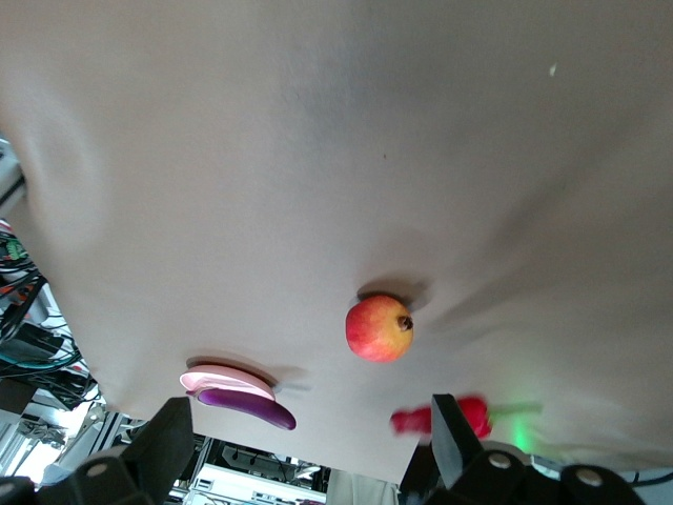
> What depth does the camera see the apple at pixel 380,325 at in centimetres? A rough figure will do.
44 centimeters
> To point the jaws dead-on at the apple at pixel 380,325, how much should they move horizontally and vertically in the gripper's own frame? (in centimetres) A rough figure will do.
Right 6 centimeters, down 5 centimeters
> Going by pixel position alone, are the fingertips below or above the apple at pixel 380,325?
Below
